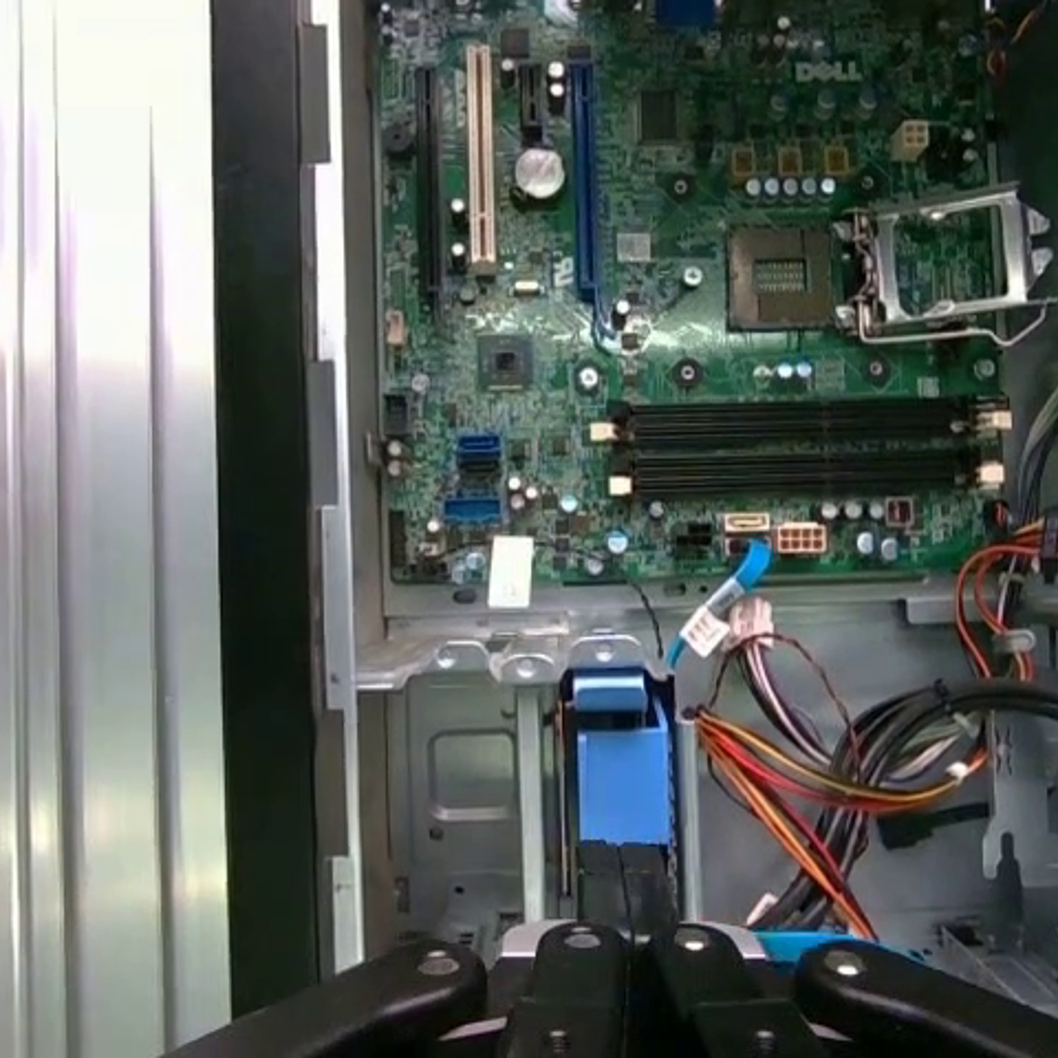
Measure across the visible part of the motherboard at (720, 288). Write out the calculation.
Real span ~ 23.9 cm
Endpoints: (382, 293), (996, 284)
Span in the image = sqrt((996 - 382)**2 + (293 - 284)**2) = 614 px
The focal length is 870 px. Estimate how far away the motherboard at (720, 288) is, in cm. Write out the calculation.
Distance = focal length * real span / span in the image = 870 * 23.9 / 614 = 33.9 cm
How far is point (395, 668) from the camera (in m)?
0.202
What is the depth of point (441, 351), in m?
0.340
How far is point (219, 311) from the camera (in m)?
0.184
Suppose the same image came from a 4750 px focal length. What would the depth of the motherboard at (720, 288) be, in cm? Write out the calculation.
Distance = focal length * real span / span in the image = 4750 * 23.9 / 614 = 184.9 cm
